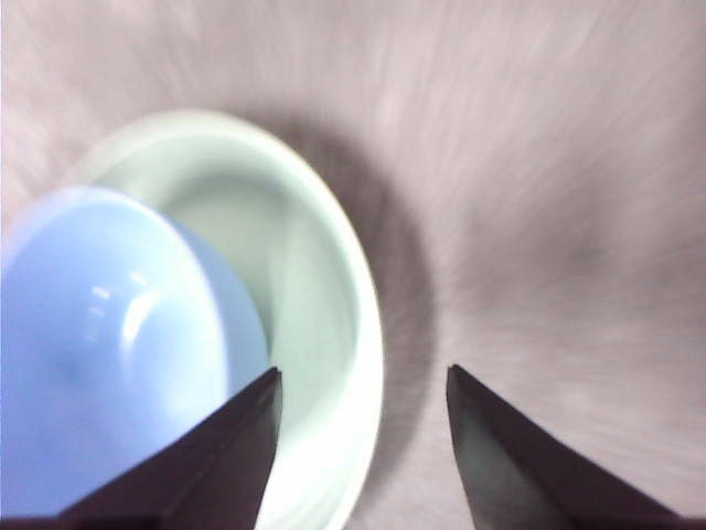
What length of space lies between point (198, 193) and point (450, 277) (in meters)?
0.133

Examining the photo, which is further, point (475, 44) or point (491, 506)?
point (475, 44)

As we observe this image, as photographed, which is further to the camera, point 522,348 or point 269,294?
point 269,294

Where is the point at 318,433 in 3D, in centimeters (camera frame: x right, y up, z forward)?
(-1.7, -6.6, 19.4)

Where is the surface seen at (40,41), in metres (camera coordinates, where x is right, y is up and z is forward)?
(-0.199, 0.138, 0.308)

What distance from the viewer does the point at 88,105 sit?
0.927 ft

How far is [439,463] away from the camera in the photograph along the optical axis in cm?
18.2

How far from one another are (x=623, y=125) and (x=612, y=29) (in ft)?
0.111

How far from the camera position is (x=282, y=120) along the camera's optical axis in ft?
0.738

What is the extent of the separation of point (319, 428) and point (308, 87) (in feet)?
0.475

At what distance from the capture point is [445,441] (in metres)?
0.181

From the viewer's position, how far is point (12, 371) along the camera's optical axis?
216mm

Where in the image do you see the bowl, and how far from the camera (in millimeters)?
[99,353], 234 millimeters

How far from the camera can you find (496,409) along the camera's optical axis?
0.319 feet

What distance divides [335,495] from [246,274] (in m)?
0.100

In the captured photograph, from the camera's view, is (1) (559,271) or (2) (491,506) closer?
(2) (491,506)

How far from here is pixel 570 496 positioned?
0.229ft

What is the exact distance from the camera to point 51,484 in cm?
20.6

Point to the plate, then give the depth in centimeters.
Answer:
(298, 275), 20.7 centimeters
